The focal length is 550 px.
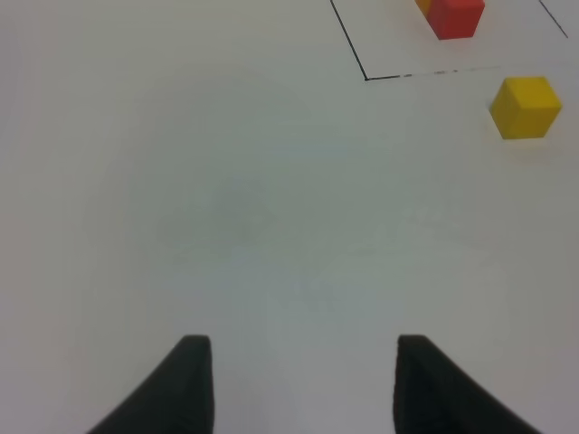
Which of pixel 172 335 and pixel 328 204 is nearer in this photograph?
pixel 172 335

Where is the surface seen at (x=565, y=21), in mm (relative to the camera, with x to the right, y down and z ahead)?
(308, -226, 628)

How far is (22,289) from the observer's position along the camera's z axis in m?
0.37

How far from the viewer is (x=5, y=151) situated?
447 mm

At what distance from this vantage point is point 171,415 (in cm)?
8.8

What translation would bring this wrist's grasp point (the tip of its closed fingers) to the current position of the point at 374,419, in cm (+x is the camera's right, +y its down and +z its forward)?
(4.5, 9.1, 21.1)

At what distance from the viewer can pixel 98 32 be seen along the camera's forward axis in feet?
1.83

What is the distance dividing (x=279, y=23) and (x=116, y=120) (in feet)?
0.71

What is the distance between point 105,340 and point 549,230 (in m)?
0.34

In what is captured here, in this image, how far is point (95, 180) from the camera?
1.429 ft

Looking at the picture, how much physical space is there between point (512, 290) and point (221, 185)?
0.771ft

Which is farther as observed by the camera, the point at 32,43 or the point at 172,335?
the point at 32,43

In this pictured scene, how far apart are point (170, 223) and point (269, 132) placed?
0.422 ft

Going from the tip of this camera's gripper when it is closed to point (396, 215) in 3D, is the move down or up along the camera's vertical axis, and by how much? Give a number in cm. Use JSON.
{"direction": "up", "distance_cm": 3.4}

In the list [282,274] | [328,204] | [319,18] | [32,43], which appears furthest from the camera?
[319,18]

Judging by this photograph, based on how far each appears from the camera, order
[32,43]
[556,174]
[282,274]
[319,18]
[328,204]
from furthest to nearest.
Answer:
[319,18] > [32,43] > [556,174] > [328,204] > [282,274]

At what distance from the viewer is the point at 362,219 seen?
432 millimetres

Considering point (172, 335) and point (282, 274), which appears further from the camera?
point (282, 274)

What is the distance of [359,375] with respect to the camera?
0.35m

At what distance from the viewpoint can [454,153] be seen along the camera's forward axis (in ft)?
1.59

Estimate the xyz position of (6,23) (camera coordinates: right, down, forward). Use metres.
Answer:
(-0.290, -0.199, 0.557)

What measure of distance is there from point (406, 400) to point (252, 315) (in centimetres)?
26.7

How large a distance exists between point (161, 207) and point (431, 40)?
0.35 meters

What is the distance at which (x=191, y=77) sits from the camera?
0.53 m

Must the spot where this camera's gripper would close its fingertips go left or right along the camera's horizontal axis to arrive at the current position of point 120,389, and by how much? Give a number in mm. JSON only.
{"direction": "left", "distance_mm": 108}

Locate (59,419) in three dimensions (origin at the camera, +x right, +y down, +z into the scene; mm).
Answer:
(-136, 115, 319)

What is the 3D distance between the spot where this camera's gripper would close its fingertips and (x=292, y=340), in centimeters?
24.4
